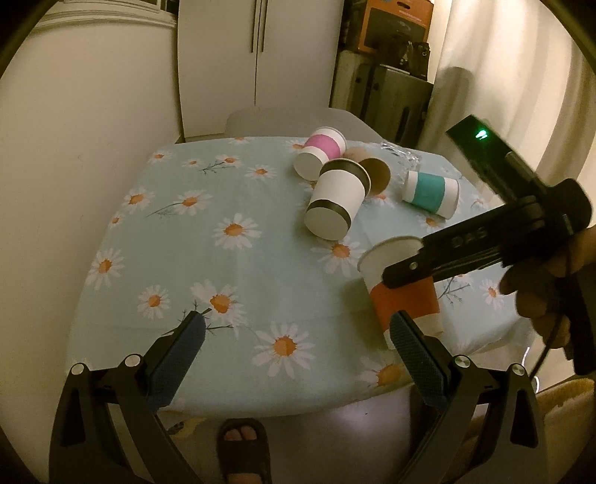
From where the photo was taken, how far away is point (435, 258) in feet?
0.40

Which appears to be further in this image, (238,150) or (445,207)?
(238,150)

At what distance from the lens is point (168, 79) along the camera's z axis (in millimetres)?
918

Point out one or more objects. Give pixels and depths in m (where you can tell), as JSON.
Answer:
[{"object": "black-banded cup", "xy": [337, 204], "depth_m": 0.250}, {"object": "pink-banded cup", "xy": [319, 148], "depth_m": 0.340}, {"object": "orange-banded cup", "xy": [403, 295], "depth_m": 0.169}, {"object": "teal-banded cup", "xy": [430, 191], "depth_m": 0.318}, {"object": "daisy tablecloth", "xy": [238, 260], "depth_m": 0.251}, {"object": "brown cup", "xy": [372, 171]}]

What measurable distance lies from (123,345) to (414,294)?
10.86 inches

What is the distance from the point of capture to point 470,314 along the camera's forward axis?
22.7 cm

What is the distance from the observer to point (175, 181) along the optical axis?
1.125ft

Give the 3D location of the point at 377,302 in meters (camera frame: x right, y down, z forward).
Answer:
(0.066, 0.046, 0.185)

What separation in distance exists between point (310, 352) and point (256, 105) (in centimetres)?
154.1

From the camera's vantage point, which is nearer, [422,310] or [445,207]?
[422,310]

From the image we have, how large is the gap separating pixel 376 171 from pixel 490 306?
27.2 cm

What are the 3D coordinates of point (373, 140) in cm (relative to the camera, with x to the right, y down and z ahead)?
(23.8, -35.0, 65.9)

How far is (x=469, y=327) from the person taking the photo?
8.47 inches

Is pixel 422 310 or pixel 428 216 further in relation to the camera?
pixel 428 216

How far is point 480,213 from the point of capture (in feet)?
1.28

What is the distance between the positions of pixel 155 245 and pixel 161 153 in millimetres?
294

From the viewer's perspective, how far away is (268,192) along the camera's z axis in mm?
339

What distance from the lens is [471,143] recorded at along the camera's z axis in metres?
0.11
